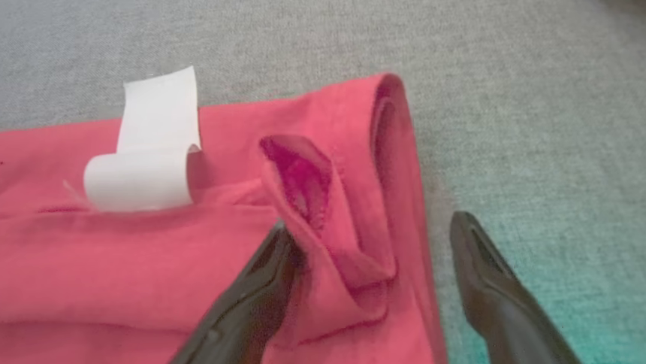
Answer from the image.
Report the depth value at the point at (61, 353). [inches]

Approximately 4.1 inches.

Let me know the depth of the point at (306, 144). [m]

About 0.100 meters.

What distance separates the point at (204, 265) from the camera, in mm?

Its depth is about 102 millimeters.

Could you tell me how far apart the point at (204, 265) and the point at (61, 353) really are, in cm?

About 4.5 centimeters, straight-line.

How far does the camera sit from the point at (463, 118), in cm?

It's about 11.6 centimeters away.

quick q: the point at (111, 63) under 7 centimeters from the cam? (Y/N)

N

